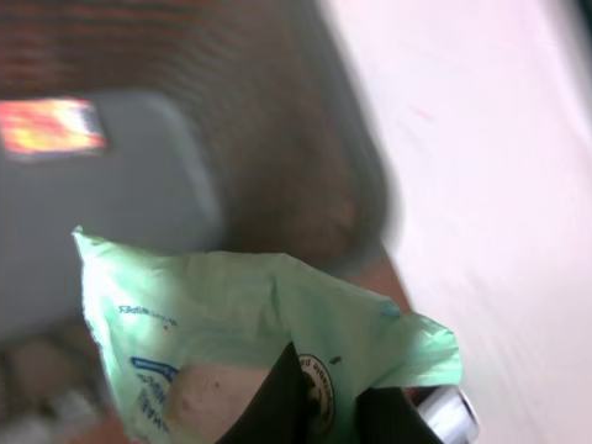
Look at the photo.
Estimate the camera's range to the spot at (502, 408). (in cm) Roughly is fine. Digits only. 66
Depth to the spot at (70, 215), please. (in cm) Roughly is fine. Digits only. 43
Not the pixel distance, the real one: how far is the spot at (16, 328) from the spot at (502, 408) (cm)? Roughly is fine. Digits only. 70
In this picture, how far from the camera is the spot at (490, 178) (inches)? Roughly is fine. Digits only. 21
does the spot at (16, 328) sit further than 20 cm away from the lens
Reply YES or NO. YES
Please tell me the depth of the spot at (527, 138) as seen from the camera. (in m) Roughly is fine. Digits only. 0.49
